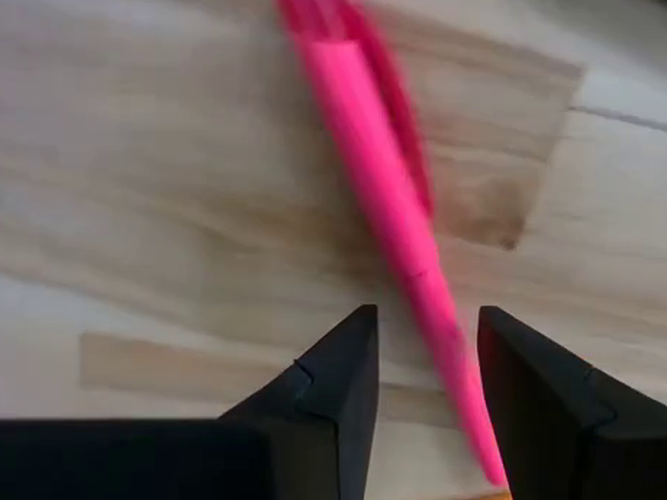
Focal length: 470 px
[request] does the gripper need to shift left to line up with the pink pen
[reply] yes
